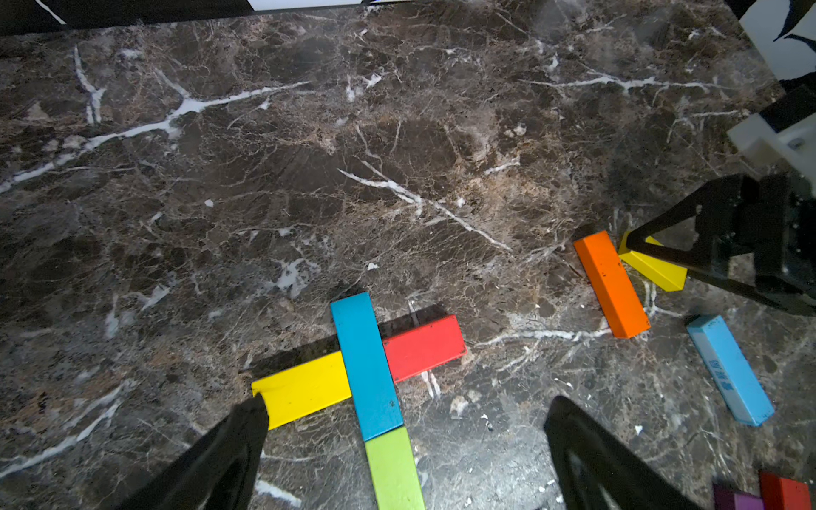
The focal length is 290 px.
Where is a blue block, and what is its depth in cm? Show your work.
Position in the image: (366, 369)
Opposite edges: (346, 372), (387, 361)
Span in the image = √((387 − 346)² + (372 − 361)²) = 42 px
Real span ≈ 2.9 cm
Depth = focal length × real span / span in the image = 290 × 2.9 / 42 = 20.0 cm
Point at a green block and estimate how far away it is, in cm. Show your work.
Position in the image: (398, 489)
Opposite edges: (371, 477), (415, 467)
Span in the image = √((415 − 371)² + (477 − 467)²) = 45 px
Real span ≈ 2.9 cm
Depth = focal length × real span / span in the image = 290 × 2.9 / 45 = 18.7 cm
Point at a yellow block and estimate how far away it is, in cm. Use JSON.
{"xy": [301, 390], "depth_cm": 19.1}
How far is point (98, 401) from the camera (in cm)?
18.2
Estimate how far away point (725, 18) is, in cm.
42.8
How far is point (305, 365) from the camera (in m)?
0.195
